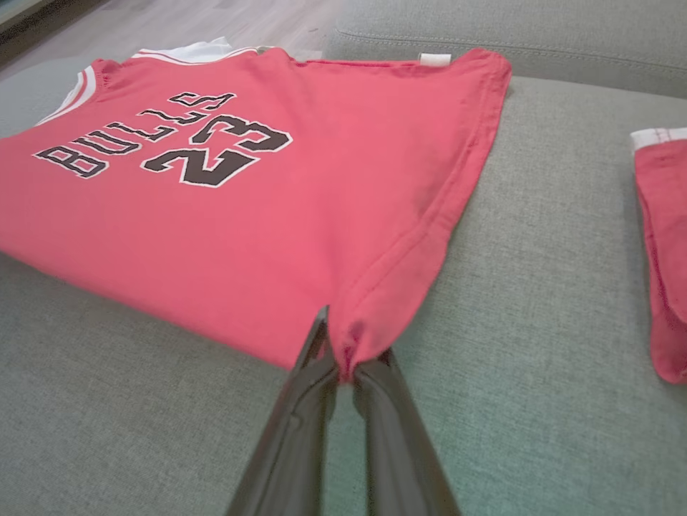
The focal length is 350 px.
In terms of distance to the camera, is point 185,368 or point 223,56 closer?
point 185,368

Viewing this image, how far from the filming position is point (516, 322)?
0.17 m

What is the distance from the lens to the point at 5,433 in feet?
0.57

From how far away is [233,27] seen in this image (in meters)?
1.41

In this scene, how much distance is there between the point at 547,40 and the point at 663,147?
0.29m

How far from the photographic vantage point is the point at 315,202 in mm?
209

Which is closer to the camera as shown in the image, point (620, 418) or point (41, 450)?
point (620, 418)

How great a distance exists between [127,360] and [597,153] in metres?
0.31

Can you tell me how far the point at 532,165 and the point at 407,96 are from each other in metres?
0.11

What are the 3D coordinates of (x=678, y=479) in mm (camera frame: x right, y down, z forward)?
(130, 86, 124)

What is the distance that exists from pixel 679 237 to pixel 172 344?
0.821 ft

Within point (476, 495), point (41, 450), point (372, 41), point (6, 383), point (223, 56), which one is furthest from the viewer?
point (372, 41)

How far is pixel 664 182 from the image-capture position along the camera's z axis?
0.18 metres

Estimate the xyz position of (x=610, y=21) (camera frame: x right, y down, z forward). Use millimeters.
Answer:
(296, -262, 397)

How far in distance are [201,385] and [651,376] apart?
207 millimetres

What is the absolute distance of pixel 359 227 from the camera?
0.18m

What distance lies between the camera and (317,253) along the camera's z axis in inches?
7.18

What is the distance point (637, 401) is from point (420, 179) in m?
0.15

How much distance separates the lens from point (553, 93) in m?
0.29

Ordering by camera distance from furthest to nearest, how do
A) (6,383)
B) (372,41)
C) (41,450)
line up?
(372,41), (6,383), (41,450)

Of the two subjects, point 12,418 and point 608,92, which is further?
point 608,92

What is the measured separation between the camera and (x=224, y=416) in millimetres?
160

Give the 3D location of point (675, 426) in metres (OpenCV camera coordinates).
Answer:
(0.137, 0.069, 0.135)
